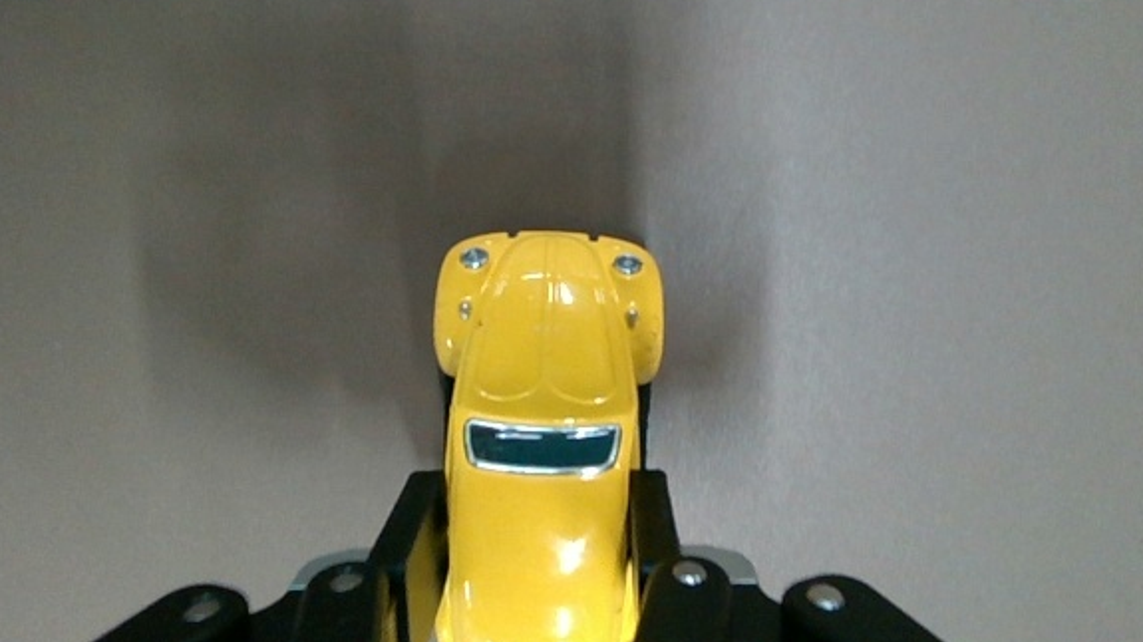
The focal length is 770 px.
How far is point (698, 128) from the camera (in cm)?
16.0
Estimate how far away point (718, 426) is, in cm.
17.0
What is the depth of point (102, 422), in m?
0.169
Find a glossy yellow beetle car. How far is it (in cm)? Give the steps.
Position in the image: (547, 315)
Endpoints: (446, 467), (637, 467)
Size in pixels = 637 − 446 = 191 px
Actual size ≈ 3.5 cm
Distance from the camera = focal length × actual size / size in pixels = 770 × 3.5 / 191 = 14.1 cm
